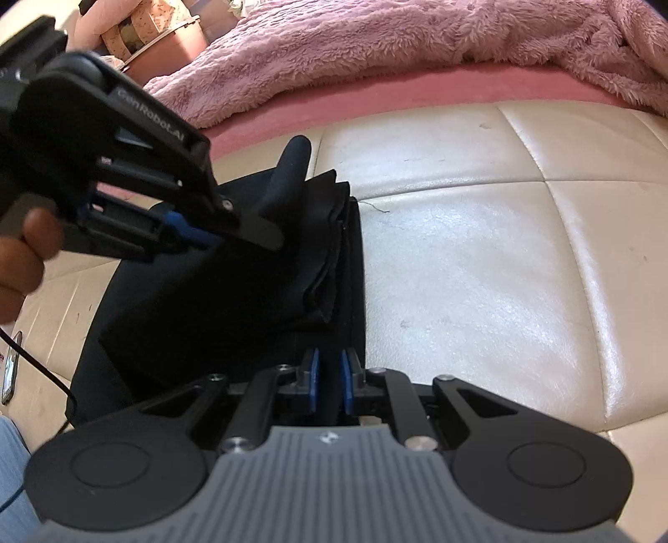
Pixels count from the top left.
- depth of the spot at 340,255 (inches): 7.2
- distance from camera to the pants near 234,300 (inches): 7.4
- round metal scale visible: no
